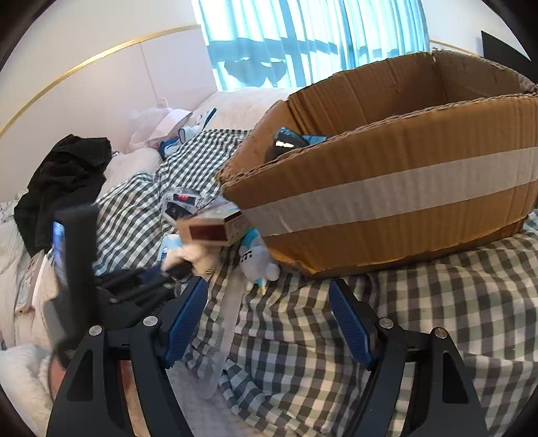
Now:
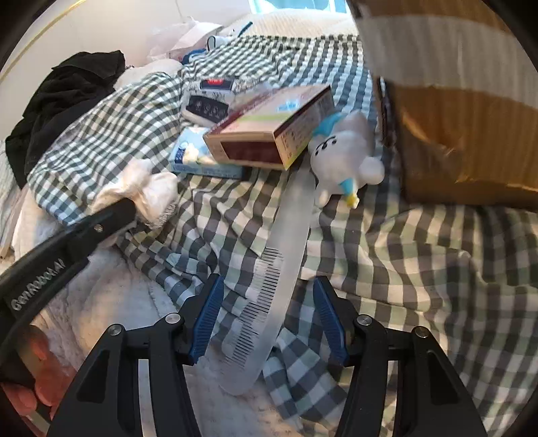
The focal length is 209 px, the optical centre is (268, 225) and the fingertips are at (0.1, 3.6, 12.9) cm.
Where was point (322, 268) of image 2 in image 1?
[247, 326]
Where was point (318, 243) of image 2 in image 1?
[246, 312]
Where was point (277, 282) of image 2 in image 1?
[224, 334]
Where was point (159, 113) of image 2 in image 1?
[145, 217]
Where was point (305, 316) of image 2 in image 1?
[241, 353]
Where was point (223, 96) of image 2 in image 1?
[189, 207]
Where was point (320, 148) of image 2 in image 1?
[244, 258]
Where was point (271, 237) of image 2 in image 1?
[220, 310]
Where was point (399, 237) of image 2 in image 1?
[294, 305]
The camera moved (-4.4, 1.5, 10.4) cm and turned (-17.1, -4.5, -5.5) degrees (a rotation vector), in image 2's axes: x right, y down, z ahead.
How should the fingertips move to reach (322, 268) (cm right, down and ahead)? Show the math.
Match in image 1: (247, 326)
Lens distortion: too large to triangulate
Depth by eye ≈ 11.7 cm
Right of the camera ≈ 3.2 cm
Down from the camera ≈ 2.5 cm
From the fingertips = (right, down, depth) - fingertips = (3.2, 2.5, 11.7) - (0.1, 3.6, 12.9) = (3.1, -1.1, -1.2) cm
Between the fingers? maybe
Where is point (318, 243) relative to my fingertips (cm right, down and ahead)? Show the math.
Match in image 1: (246, 312)
Lens distortion: too large to triangulate
Depth by eye ≈ 12.6 cm
Right of the camera = (x - centre x) * depth / focal length = (318 - 268) * 12.6 / 209 = 3.0 cm
Down from the camera = (y - centre y) * depth / focal length = (243 - 225) * 12.6 / 209 = 1.1 cm
From the fingertips = (right, down, depth) - fingertips = (3.0, 1.1, 12.6) - (0.1, 3.6, 12.9) = (2.9, -2.5, -0.3) cm
Between the fingers? no
